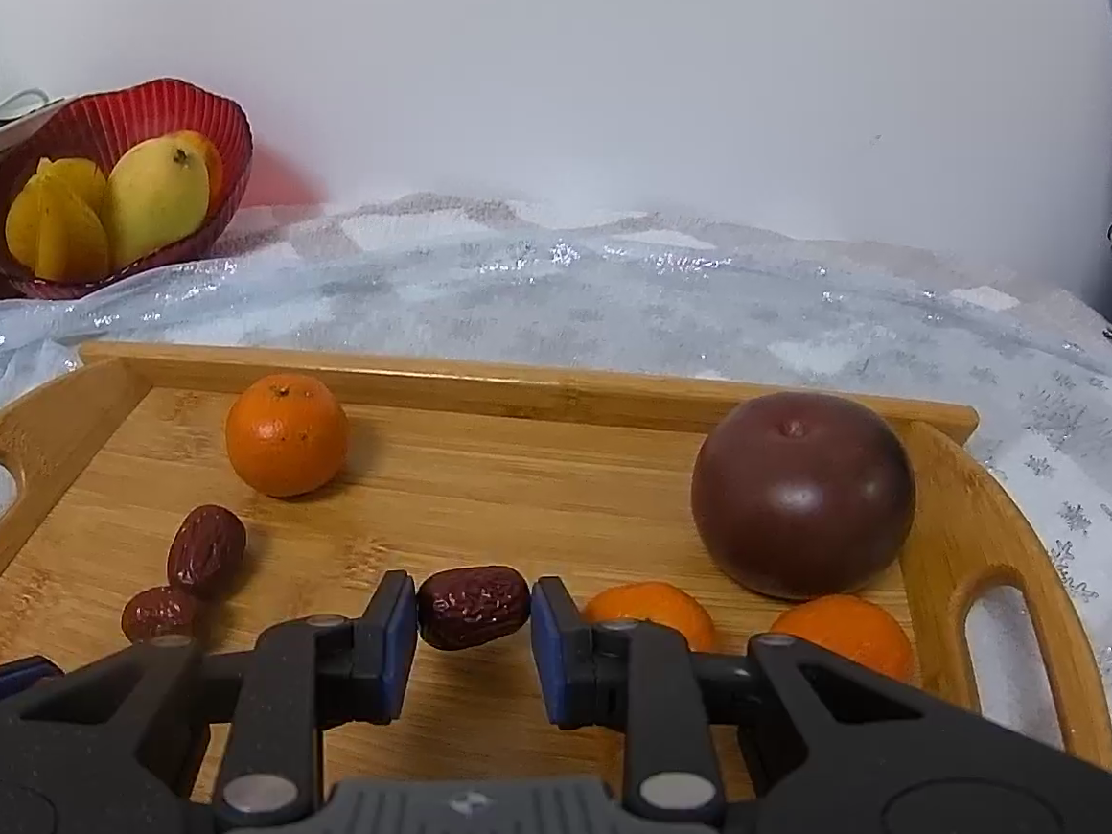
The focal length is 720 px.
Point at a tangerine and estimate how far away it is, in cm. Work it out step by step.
Position in the image: (286, 435)
Edges: (224, 436), (349, 436)
Span in pixels = 349 - 224 = 125 px
Actual span: about 4.2 cm
Depth = focal length * actual span / span in pixels = 720 * 4.2 / 125 = 24.2 cm
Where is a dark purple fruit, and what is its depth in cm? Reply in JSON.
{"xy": [800, 507], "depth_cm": 16.8}
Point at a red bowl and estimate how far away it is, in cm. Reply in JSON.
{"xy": [132, 115], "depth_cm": 51.0}
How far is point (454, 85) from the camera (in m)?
0.516
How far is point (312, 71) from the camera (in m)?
0.528
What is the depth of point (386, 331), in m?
0.349
